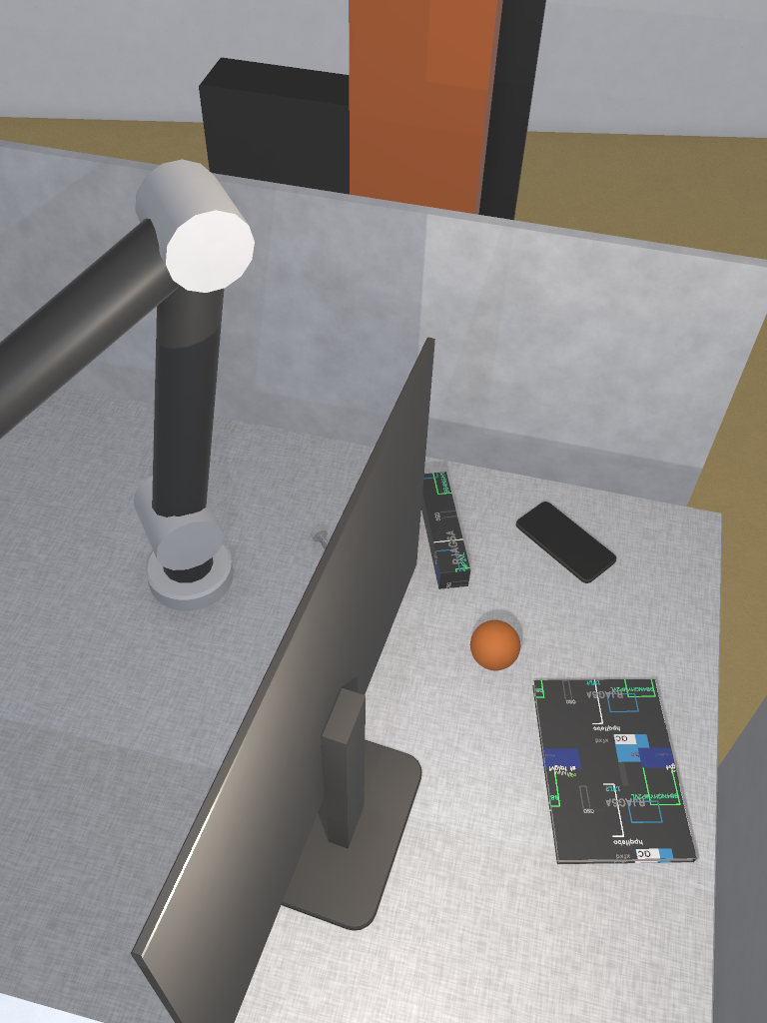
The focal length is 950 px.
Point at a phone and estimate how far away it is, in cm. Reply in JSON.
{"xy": [566, 541], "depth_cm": 141.4}
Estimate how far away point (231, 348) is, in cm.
182.3
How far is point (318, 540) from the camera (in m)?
1.41
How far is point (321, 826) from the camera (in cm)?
112.9
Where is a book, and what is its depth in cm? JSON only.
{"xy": [610, 773], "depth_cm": 117.6}
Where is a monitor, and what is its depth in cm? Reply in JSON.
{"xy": [304, 755], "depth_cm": 86.3}
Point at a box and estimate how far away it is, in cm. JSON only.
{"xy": [444, 532], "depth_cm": 137.9}
